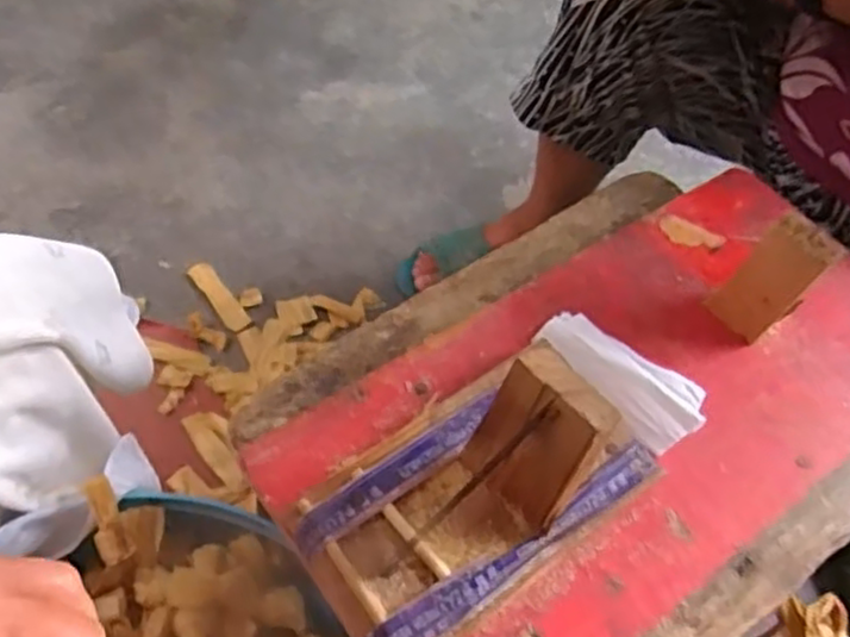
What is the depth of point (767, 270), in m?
0.414
